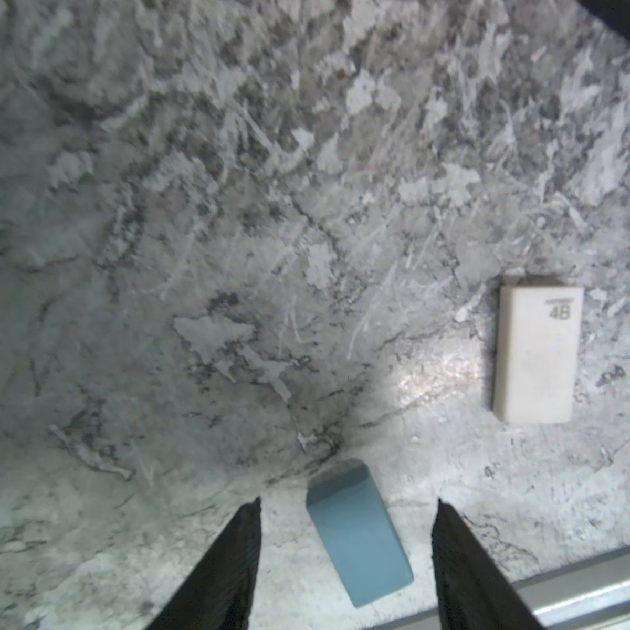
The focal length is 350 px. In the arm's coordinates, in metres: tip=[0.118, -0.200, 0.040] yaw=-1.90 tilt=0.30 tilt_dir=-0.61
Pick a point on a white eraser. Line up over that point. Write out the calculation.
White eraser: at (536, 354)
Going straight down, the gripper lands at: (332, 452)
Error right in the picture ~ 0.067 m
Error up in the picture ~ 0.037 m
Picture right, in the arm's axes = (cos(yaw), sin(yaw)) = (cos(-1.90), sin(-1.90)) = (-0.323, -0.946)
Picture up, in the arm's axes = (-sin(yaw), cos(yaw)) = (0.946, -0.323)
Move = error right * picture right + error up * picture up = 0.067 * (-0.323, -0.946) + 0.037 * (0.946, -0.323) = (0.013, -0.075) m
Target = tip + move = (0.118, -0.200) + (0.013, -0.075) = (0.131, -0.275) m
Length of the move = sqrt(0.013**2 + (-0.075)**2) = 0.076 m
Already lined up (within 0.02 m)? 0.076 >= 0.02, so no
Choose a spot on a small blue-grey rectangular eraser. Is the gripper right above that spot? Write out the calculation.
Small blue-grey rectangular eraser: at (358, 537)
Going straight down, the gripper lands at: (332, 452)
Error right in the picture ~ 0.008 m
Error up in the picture ~ -0.025 m
Picture right, in the arm's axes = (cos(yaw), sin(yaw)) = (cos(-1.90), sin(-1.90)) = (-0.323, -0.946)
Picture up, in the arm's axes = (-sin(yaw), cos(yaw)) = (0.946, -0.323)
Move = error right * picture right + error up * picture up = 0.008 * (-0.323, -0.946) + (-0.025) * (0.946, -0.323) = (-0.026, 0.001) m
Target = tip + move = (0.118, -0.200) + (-0.026, 0.001) = (0.092, -0.199) m
Length of the move = sqrt((-0.026)**2 + 0.001**2) = 0.026 m
Lined up (within 0.02 m)? 0.026 >= 0.02, so no
